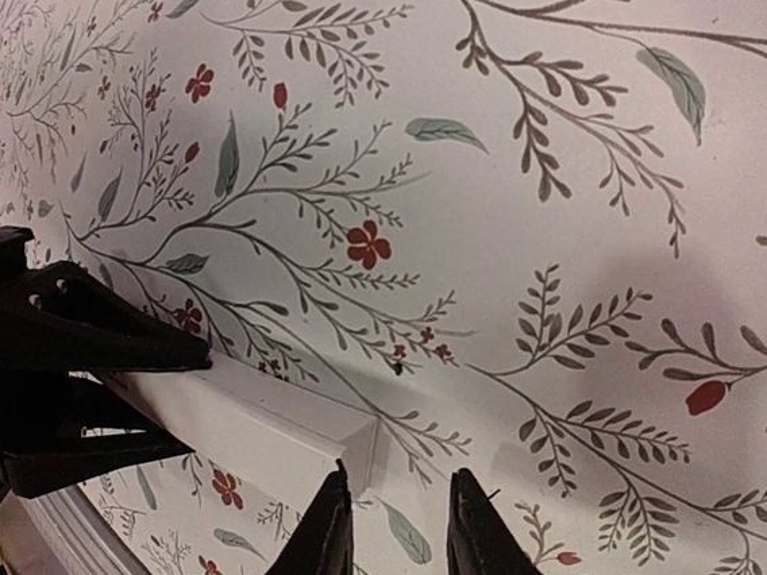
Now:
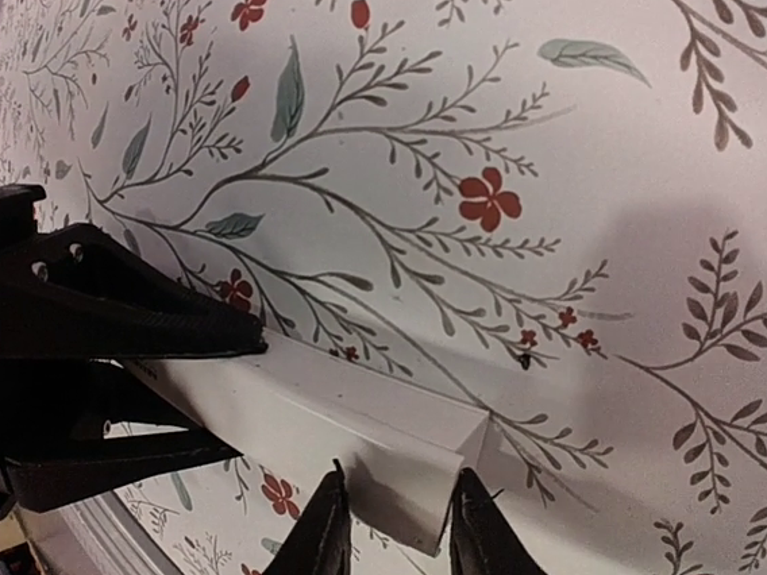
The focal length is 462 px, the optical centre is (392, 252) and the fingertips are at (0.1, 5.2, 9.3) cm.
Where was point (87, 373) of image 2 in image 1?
[68, 387]
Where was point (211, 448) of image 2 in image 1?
[169, 445]
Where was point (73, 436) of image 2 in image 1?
[58, 435]
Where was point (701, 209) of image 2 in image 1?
[528, 249]
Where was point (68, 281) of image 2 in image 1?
[55, 309]
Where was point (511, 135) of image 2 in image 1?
[383, 195]
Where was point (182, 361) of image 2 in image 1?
[147, 374]
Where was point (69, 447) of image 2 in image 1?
[56, 443]
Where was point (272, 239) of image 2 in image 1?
[216, 275]
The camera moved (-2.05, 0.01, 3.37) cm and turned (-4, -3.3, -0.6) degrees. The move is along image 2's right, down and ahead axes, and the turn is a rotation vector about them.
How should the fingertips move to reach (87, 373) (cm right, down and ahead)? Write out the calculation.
Match in image 1: (68, 387)
Lens distortion: too large to triangulate
Depth ≈ 13.5 cm
Right of the camera ≈ -10.8 cm
Down from the camera ≈ 4.3 cm
From the fingertips = (right, down, depth) - fingertips = (-10.8, 4.3, 13.5) - (0.1, 5.2, 9.3) = (-10.9, -0.9, 4.2) cm
Would the fingertips close on that exact spot? no
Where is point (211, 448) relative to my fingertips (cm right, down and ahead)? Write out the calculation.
Match in image 1: (169, 445)
Lens distortion: too large to triangulate
Depth ≈ 11.9 cm
Right of the camera ≈ -5.3 cm
Down from the camera ≈ 5.7 cm
From the fingertips = (right, down, depth) - fingertips = (-5.3, 5.7, 11.9) - (0.1, 5.2, 9.3) = (-5.4, 0.5, 2.6) cm
Would the fingertips close on that exact spot? no
